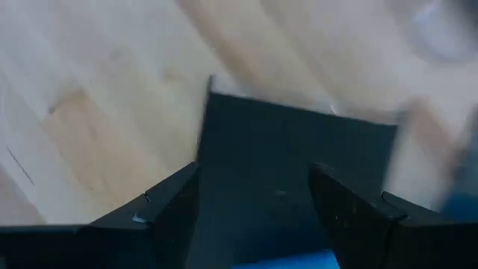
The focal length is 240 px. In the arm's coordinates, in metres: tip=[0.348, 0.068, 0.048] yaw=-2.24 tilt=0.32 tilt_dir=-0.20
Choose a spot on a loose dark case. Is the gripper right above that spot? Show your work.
Loose dark case: pixel (292, 149)
Spot straight below the gripper: (266, 158)
Gap right in the image ≈ 0.017 m
Gap up in the image ≈ 0.006 m
Image right, in the arm's axes = (cos(yaw), sin(yaw)) = (cos(-2.24), sin(-2.24)) = (-0.620, -0.784)
Image up, in the arm's axes = (-sin(yaw), cos(yaw)) = (0.784, -0.620)
Move = gap right · image right + gap up · image up = 0.017 · (-0.620, -0.784) + 0.006 · (0.784, -0.620) = (-0.006, -0.017) m
New position = tip + move = (0.348, 0.068) + (-0.006, -0.017) = (0.342, 0.051) m
Distance to move = √((-0.006)² + (-0.017)²) = 0.018 m
Lined up (within 0.02 m)? 0.018 < 0.02, so yes
